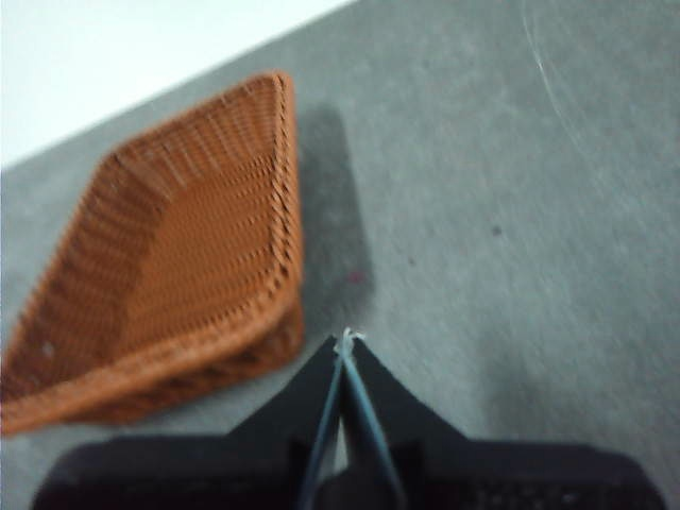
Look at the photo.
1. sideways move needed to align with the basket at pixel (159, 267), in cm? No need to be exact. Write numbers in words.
Fifteen centimetres left
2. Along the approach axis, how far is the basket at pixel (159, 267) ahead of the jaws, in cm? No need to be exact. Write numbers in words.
Twenty-four centimetres
